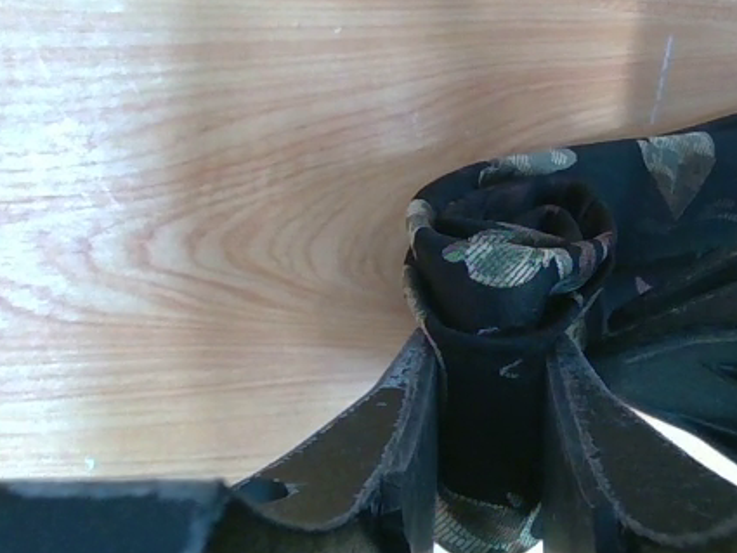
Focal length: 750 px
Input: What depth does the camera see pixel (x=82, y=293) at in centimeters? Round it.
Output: 17 centimeters
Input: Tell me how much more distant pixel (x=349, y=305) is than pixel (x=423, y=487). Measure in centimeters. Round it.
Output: 7 centimeters
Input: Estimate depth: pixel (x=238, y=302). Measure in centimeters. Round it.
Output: 18 centimeters
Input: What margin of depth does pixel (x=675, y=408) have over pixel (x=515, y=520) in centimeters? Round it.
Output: 2 centimeters
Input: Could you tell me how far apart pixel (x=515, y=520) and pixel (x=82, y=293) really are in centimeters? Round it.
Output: 10 centimeters
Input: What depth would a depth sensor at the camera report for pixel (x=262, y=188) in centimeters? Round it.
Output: 17 centimeters
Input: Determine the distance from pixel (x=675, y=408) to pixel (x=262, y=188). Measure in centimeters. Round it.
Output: 10 centimeters
